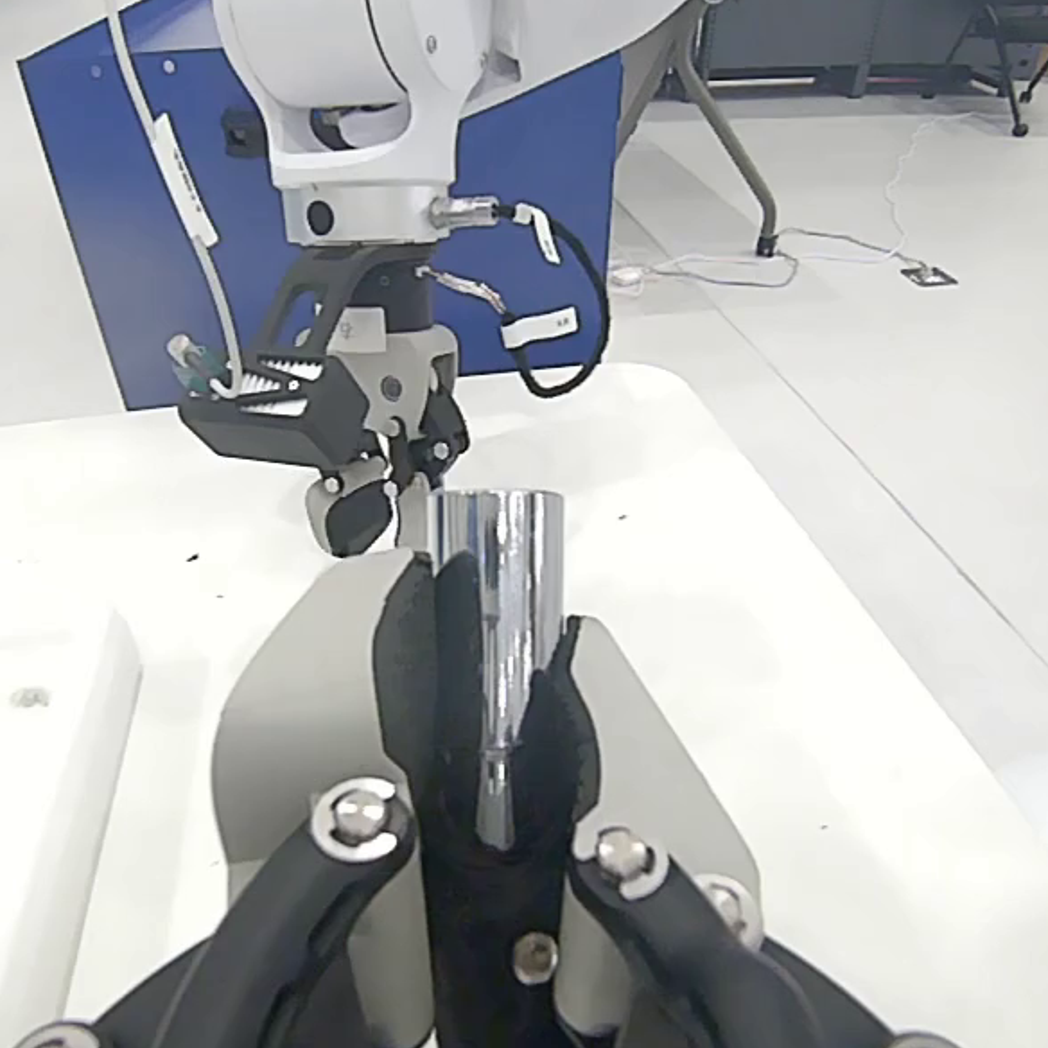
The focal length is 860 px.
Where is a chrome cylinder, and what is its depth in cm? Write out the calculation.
Position in the image: (492, 544)
Edges: (495, 490), (495, 847)
Span in the image = 847 − 490 = 357 px
Physical span ≈ 5.2 cm
Distance = focal length × physical span ÷ span in the image = 860 × 5.2 ÷ 357 = 12.5 cm
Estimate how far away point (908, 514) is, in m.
1.589
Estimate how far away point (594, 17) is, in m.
0.354
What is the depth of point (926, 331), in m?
2.134
